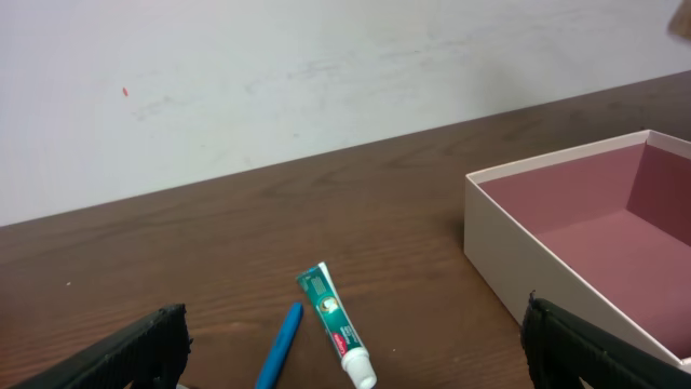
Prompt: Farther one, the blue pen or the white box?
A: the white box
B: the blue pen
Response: A

